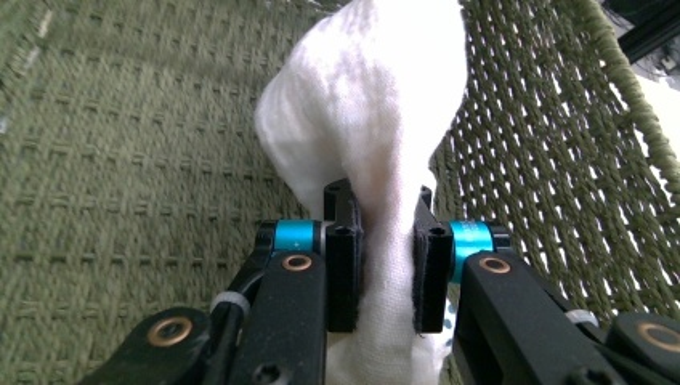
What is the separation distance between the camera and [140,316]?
0.463 feet

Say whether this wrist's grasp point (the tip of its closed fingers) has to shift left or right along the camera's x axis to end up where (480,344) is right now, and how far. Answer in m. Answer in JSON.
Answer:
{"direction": "right", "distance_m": 0.017}

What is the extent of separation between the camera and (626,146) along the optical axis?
0.493 ft

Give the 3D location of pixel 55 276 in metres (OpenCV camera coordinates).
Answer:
(-0.112, 0.033, 0.136)

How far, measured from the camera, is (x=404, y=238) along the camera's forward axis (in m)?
0.09

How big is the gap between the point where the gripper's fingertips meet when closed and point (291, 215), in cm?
8.0

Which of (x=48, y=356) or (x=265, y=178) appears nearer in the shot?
(x=48, y=356)

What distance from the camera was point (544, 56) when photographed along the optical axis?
19.3 cm

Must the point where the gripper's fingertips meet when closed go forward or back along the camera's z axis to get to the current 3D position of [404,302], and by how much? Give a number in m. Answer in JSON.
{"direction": "back", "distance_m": 0.029}

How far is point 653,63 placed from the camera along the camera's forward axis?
7.459ft

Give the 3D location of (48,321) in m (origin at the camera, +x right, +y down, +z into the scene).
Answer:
(-0.109, 0.048, 0.130)

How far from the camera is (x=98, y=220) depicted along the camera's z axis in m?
0.15

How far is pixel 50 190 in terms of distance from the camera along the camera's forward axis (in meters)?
0.15

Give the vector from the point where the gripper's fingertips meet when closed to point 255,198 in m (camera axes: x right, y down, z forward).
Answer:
(-0.053, -0.005, 0.068)

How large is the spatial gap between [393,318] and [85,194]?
0.469 feet

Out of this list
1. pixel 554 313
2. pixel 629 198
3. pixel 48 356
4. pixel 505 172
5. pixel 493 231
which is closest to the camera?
pixel 554 313

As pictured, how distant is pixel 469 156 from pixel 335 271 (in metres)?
0.19

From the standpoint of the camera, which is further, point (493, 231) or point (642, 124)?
point (642, 124)

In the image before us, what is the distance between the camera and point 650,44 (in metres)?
1.17

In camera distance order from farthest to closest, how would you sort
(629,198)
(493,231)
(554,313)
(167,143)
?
(167,143), (629,198), (493,231), (554,313)

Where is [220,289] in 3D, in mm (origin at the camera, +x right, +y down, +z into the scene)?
(-54, 44, 157)

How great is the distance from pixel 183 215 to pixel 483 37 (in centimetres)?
22.4

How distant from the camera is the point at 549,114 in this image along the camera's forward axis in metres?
0.19

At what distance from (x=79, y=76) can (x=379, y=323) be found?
182mm

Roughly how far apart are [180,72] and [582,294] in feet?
0.76

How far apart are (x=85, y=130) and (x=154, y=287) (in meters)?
0.08

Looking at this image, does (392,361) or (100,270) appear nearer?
(392,361)
